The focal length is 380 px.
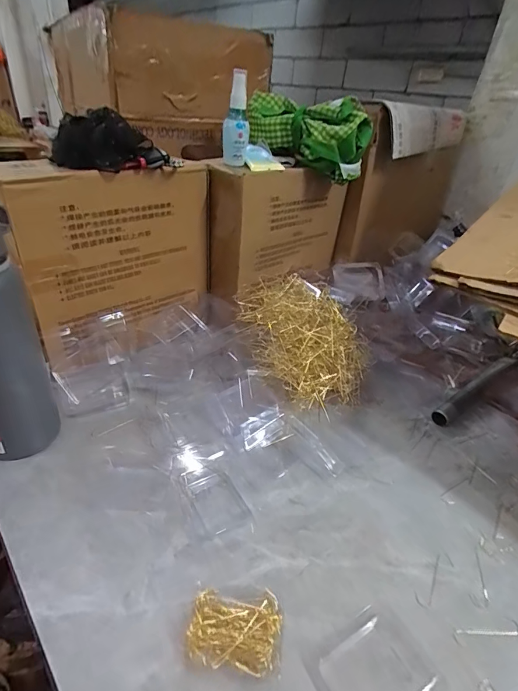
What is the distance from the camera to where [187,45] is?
68.0cm

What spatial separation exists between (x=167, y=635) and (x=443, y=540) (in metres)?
0.279

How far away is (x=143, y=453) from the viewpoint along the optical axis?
44.9 centimetres

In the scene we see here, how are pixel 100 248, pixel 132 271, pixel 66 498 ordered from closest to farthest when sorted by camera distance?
pixel 66 498, pixel 100 248, pixel 132 271

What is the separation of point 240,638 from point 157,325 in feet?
1.420

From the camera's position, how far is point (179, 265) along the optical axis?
2.009ft

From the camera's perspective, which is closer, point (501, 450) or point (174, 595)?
point (174, 595)

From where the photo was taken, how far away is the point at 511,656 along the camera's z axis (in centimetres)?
30.9

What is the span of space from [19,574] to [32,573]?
0.039 ft

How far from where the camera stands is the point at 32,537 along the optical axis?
0.357 meters

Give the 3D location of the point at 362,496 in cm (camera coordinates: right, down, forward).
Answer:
(11.7, 17.0, 42.7)

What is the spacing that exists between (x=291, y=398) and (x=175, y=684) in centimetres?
31.1

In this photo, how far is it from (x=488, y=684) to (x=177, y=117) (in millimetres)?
888

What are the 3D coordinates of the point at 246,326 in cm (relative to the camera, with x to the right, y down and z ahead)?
(-1.8, -2.7, 54.6)

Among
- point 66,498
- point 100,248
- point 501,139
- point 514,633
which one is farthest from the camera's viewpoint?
point 501,139

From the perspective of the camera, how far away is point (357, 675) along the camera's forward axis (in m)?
0.295

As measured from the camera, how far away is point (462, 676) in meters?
0.297

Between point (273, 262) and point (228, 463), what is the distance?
37.6 centimetres

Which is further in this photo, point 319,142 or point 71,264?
point 319,142

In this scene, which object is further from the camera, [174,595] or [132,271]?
[132,271]

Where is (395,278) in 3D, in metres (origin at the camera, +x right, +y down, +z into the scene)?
(0.273, -0.133, 0.758)

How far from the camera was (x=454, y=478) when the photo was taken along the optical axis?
46.3cm

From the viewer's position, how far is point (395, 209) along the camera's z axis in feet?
2.814
